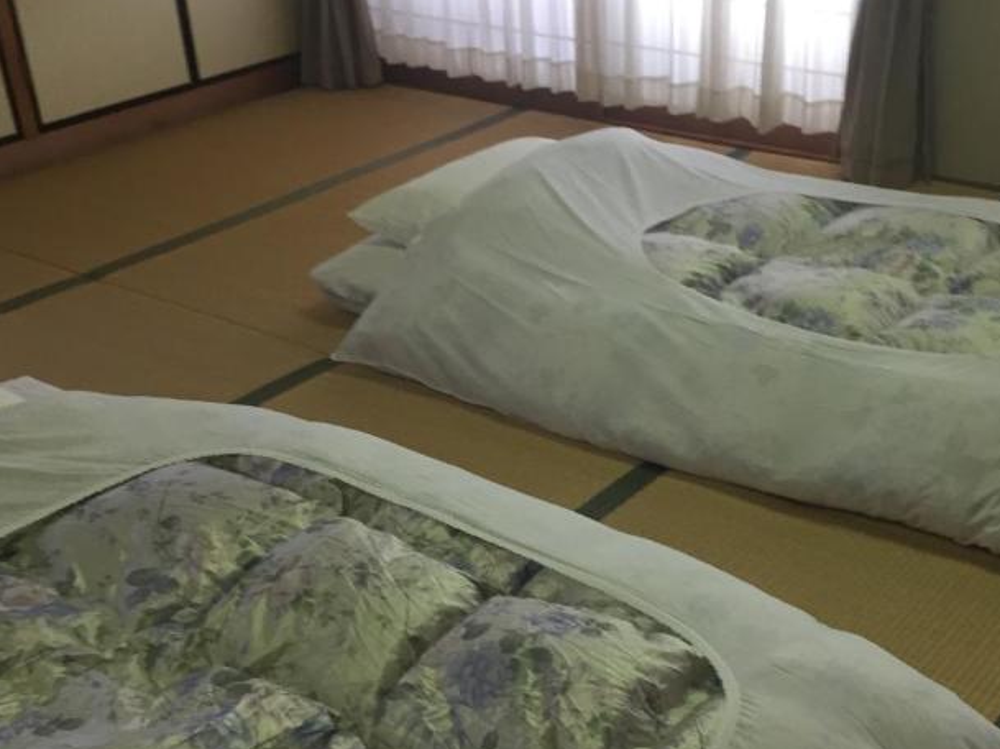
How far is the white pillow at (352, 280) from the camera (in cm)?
327.0
